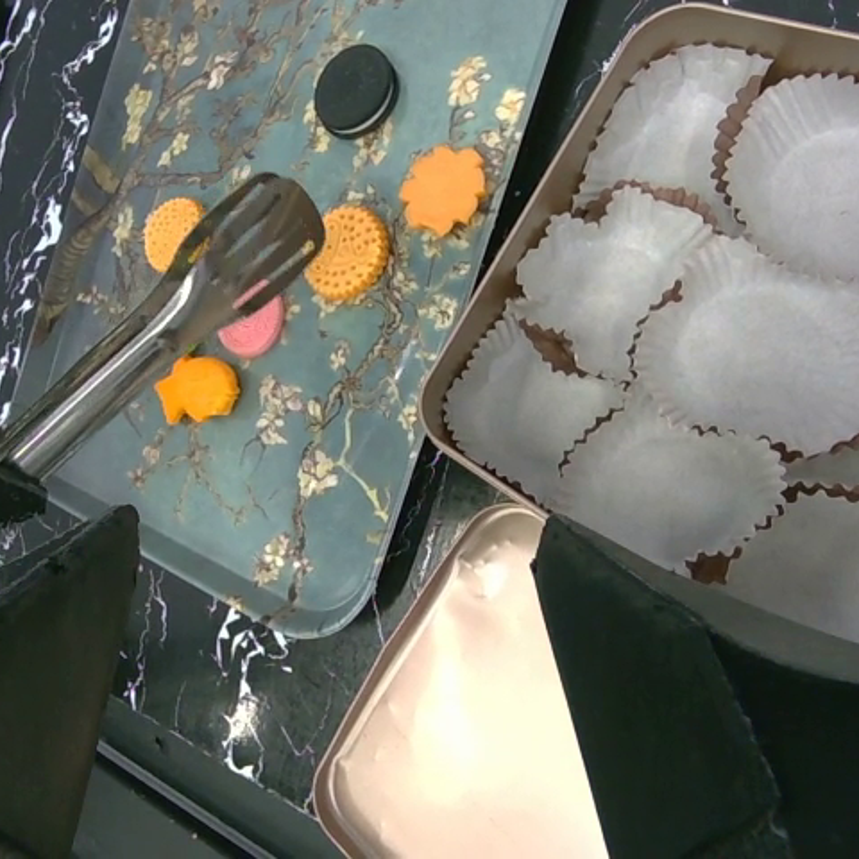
Could you check whether the gripper is right or left of the tray seen at <269, 501> in this image?
Answer:
Right
Is the white pleated paper cup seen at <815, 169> to the right of the tray seen at <269, 501> or to the left of it, in the image?
Answer:
Right
Which way, left or right, should the round yellow-orange cookie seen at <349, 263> be dragged across the image to reach the white pleated paper cup?
Answer:
Right
Taking the white pleated paper cup as the reference, is the tray seen at <269, 501> farther or closer from the camera's point of view?
Answer:
Farther
